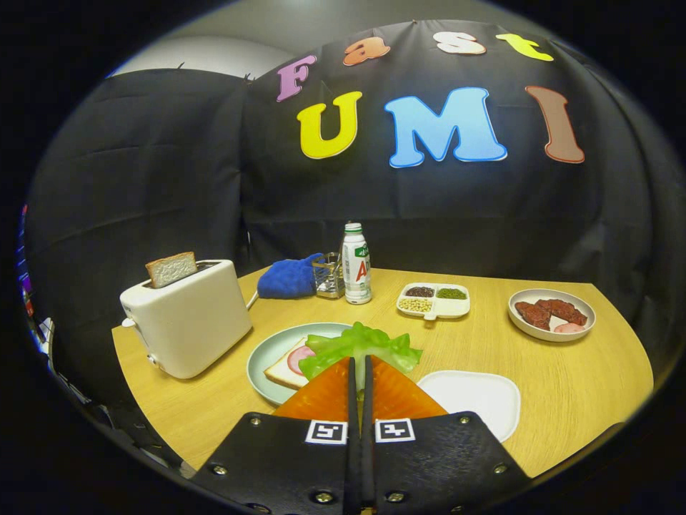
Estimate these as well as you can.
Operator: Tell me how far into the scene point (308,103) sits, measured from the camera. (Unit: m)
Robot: About 0.80m from the camera.
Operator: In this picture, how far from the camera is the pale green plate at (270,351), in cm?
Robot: 33cm or so.
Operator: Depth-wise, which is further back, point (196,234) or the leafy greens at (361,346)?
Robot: I'd go with point (196,234).
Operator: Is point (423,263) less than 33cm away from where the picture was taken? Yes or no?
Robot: no
